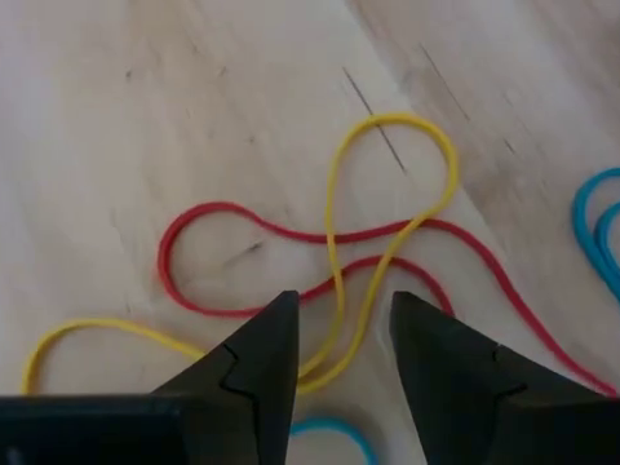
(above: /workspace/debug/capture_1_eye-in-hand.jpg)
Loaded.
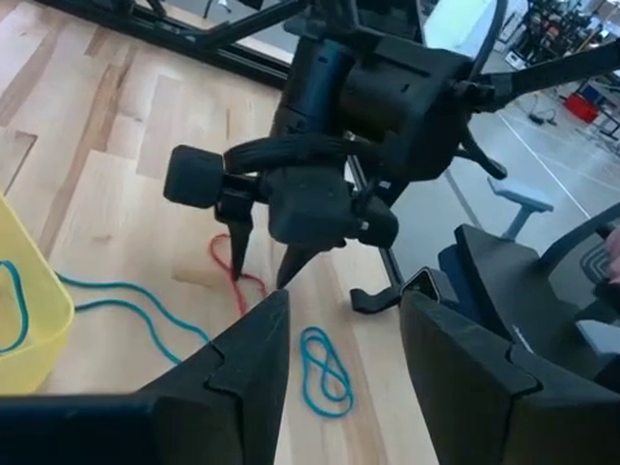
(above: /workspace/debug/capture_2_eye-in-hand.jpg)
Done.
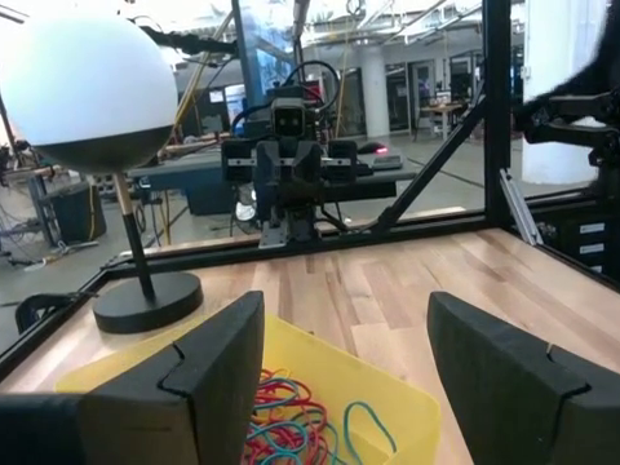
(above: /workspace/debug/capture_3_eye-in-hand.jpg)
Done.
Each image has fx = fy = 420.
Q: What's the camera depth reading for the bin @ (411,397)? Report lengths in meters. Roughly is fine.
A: ~0.26 metres
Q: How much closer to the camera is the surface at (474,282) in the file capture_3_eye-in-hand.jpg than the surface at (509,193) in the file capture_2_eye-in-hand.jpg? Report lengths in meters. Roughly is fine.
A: 0.94 metres
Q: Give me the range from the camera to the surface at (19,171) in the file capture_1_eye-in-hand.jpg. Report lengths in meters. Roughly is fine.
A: ~0.12 metres
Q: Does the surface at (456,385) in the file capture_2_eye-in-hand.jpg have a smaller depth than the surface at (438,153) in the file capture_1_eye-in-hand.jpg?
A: yep
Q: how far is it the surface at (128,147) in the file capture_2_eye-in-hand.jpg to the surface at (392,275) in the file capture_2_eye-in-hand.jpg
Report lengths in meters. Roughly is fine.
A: ~0.31 metres
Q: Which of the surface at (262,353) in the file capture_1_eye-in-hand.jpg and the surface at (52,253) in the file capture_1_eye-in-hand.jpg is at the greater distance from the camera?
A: the surface at (52,253) in the file capture_1_eye-in-hand.jpg
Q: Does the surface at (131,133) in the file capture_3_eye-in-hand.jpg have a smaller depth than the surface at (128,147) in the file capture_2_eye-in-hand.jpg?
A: nope
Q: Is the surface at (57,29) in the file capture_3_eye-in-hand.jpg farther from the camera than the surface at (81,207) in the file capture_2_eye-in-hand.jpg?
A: yep
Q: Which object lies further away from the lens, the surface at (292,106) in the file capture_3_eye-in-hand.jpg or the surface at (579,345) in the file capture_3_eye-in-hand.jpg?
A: the surface at (292,106) in the file capture_3_eye-in-hand.jpg
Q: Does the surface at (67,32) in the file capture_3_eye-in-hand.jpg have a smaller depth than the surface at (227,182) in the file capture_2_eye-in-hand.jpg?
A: nope
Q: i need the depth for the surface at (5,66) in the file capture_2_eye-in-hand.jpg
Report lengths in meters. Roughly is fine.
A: ~0.43 metres
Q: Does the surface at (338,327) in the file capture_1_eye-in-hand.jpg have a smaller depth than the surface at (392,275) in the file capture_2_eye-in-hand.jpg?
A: yep
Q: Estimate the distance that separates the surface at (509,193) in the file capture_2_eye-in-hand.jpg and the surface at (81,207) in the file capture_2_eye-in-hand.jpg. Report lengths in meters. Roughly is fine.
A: ~1.35 metres
